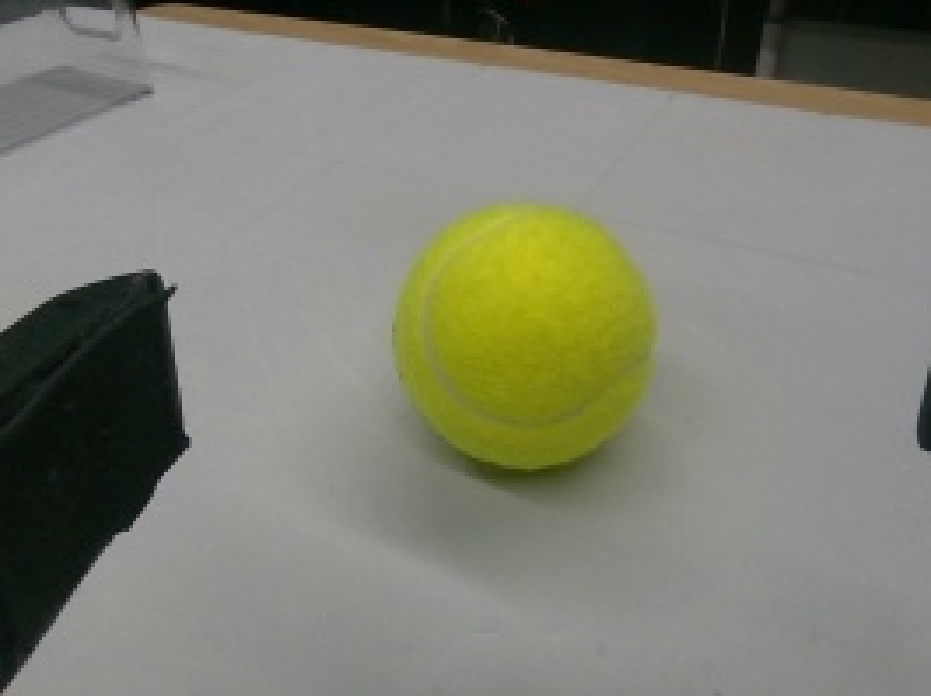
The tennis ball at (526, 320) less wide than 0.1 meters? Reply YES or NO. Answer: YES
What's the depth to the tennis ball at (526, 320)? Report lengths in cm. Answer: Close to 16.4 centimeters.
